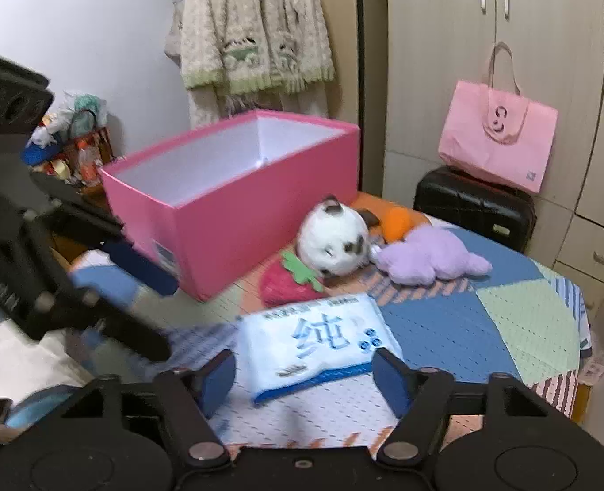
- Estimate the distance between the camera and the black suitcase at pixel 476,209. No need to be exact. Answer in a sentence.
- The black suitcase at pixel 476,209 sits 804 millimeters from the camera.
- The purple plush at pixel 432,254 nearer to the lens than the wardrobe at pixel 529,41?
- Yes.
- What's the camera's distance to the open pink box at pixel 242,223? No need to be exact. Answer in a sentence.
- Seen from the camera, the open pink box at pixel 242,223 lies at a depth of 319 millimeters.
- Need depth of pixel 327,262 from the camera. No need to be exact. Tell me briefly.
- The camera sees pixel 327,262 at a depth of 307 millimeters.
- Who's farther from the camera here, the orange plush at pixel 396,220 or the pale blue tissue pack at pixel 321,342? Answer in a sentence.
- In this photo, of the orange plush at pixel 396,220 and the pale blue tissue pack at pixel 321,342, the more distant one is the orange plush.
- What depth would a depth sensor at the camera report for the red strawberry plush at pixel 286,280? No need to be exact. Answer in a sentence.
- The distance between the lens and the red strawberry plush at pixel 286,280 is 287 millimeters.
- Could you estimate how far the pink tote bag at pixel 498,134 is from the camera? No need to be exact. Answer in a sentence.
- The camera depth at the pink tote bag at pixel 498,134 is 759 millimeters.
